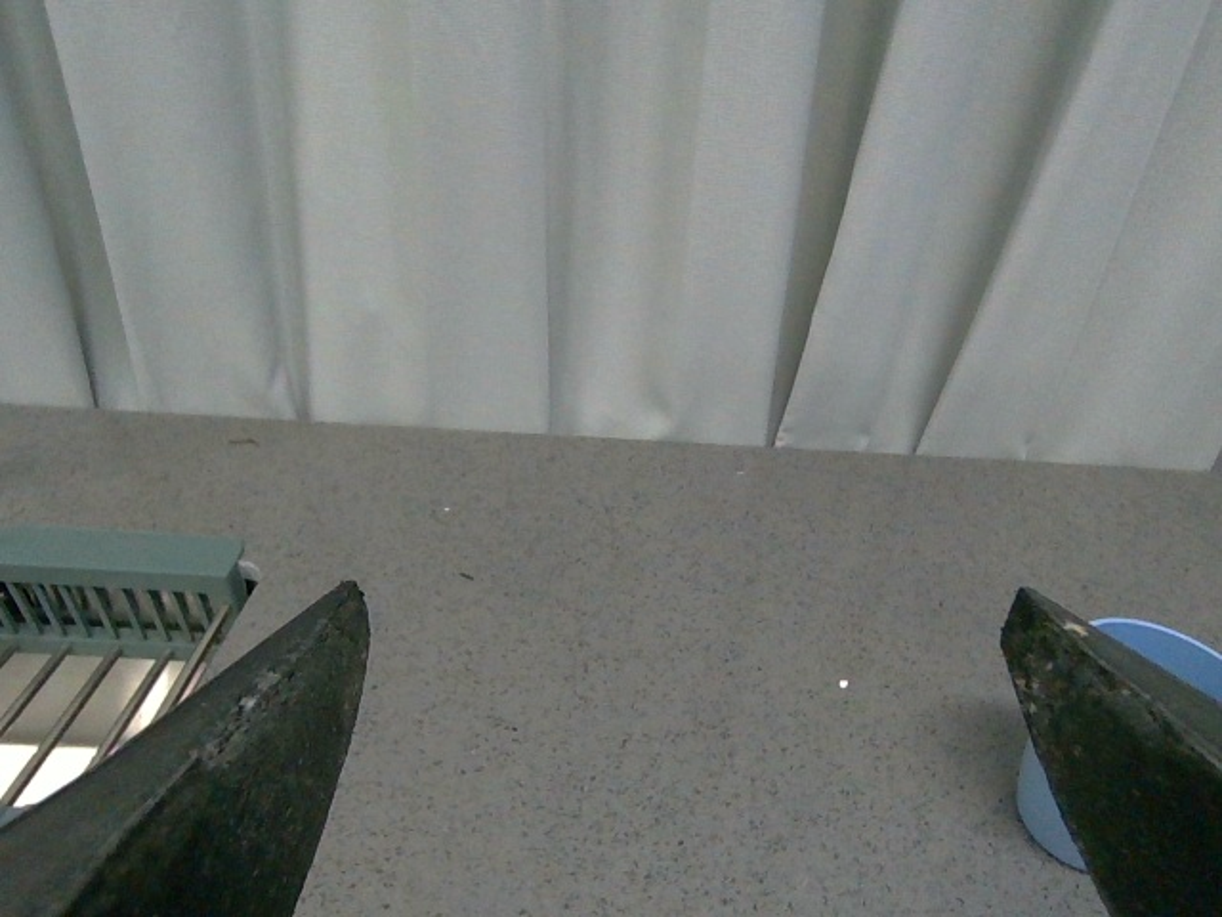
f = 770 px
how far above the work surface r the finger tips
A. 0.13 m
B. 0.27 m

B

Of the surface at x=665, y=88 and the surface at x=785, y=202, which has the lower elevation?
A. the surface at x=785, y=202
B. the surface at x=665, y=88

A

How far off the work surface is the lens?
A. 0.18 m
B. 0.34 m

B

